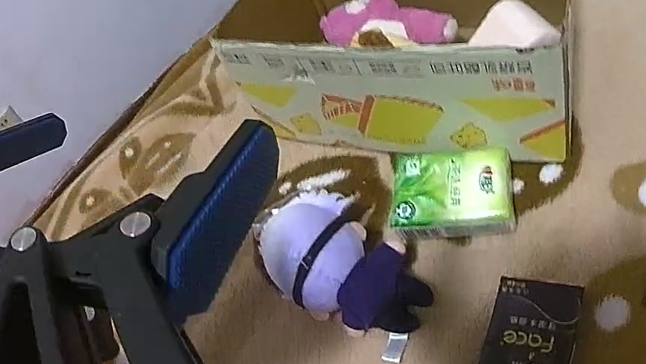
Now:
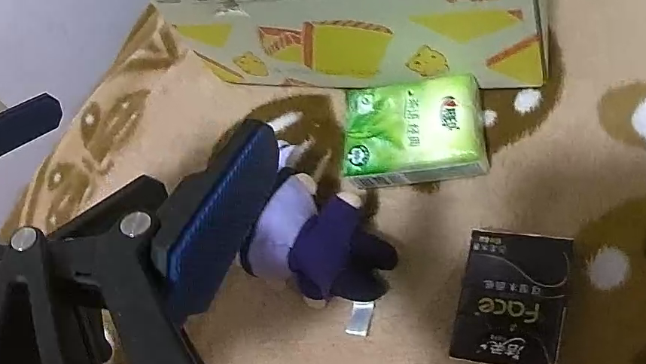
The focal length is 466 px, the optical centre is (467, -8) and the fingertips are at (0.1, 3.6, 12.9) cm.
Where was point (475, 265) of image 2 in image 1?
[502, 303]
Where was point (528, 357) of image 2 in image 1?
out of view
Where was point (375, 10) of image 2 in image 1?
[431, 91]
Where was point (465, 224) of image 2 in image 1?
[494, 272]
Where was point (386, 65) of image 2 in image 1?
[432, 136]
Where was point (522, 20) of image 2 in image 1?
[554, 108]
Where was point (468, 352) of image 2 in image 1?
out of view
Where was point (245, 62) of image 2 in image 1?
[301, 122]
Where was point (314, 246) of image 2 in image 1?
[361, 284]
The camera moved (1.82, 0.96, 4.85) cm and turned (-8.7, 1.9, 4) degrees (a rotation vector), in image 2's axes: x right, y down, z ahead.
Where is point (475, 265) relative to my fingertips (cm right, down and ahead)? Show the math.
In image 1: (502, 303)
Lens distortion: too large to triangulate
Depth ≈ 18.3 cm
Right of the camera ≈ 0.4 cm
Down from the camera ≈ 12.2 cm
From the fingertips = (right, down, depth) - fingertips = (0.4, 12.2, 18.3) - (0.1, 3.6, 12.9) = (0.3, 8.6, 5.4) cm
Would closing now pinch that exact spot? no
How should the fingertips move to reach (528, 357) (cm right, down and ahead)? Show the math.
In image 1: out of view, so can't triangulate
Depth ≈ 15.1 cm
Right of the camera ≈ 2.6 cm
Down from the camera ≈ 15.4 cm
From the fingertips = (right, down, depth) - fingertips = (2.6, 15.4, 15.1) - (0.1, 3.6, 12.9) = (2.5, 11.8, 2.2) cm
Would closing now pinch that exact spot? no
